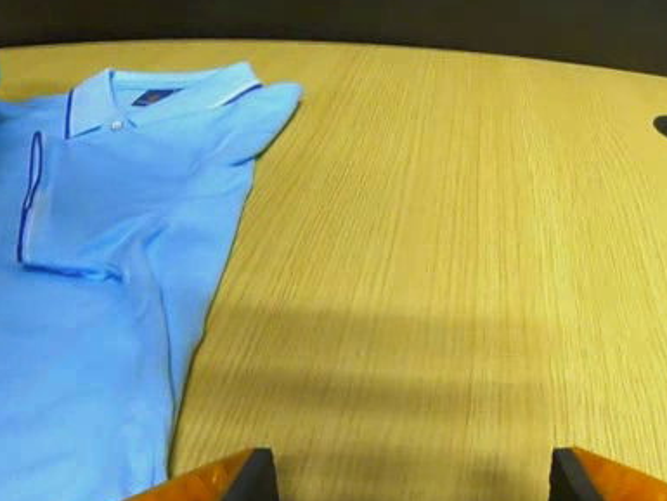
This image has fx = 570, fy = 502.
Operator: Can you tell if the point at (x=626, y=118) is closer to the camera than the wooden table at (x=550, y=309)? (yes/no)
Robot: no
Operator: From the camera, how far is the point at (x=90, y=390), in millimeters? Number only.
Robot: 212
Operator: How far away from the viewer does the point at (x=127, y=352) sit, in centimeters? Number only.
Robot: 22.9
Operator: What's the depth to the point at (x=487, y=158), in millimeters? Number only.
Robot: 344
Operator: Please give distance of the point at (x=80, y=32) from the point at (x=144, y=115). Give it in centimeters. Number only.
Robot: 28.5
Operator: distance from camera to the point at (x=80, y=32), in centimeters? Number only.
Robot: 56.7
